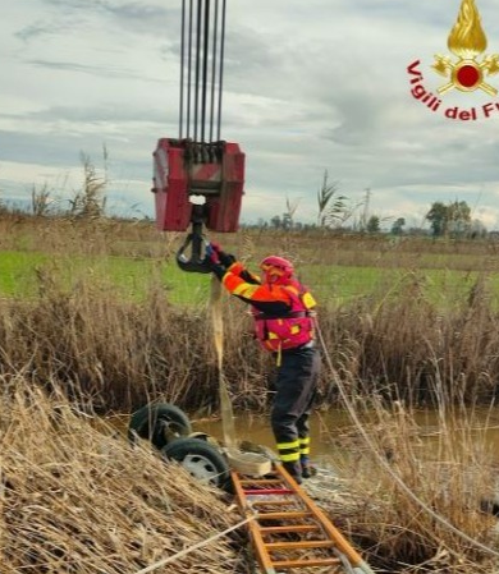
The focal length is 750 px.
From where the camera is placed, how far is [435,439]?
7590 mm

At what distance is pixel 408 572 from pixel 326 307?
16.7ft

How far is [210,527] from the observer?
4.06 metres

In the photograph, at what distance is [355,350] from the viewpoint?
28.4ft

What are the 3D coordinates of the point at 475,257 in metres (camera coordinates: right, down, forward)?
(3.02, -0.39, 9.92)

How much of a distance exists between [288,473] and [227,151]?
2.50 metres

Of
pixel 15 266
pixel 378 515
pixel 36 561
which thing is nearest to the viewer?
pixel 36 561

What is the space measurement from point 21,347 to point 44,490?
455 centimetres

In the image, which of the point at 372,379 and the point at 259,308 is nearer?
the point at 259,308

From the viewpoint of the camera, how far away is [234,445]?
540 cm

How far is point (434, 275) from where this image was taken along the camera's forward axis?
982 cm

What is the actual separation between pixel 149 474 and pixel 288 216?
569cm

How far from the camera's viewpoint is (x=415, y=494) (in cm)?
461

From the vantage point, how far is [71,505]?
3.42 meters

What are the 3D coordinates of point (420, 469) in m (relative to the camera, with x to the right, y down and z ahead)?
(1.07, 1.15, 4.63)

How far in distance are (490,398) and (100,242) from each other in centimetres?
521

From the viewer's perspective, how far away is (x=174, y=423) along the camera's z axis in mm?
5901

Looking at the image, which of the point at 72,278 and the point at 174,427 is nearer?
the point at 174,427

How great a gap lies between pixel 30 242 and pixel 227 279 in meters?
4.76

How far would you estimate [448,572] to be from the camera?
4220 mm

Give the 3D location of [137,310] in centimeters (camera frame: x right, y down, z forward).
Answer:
(-124, 26, 831)

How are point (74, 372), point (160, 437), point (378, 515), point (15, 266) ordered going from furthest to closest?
point (15, 266)
point (74, 372)
point (160, 437)
point (378, 515)

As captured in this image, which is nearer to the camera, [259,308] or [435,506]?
[435,506]
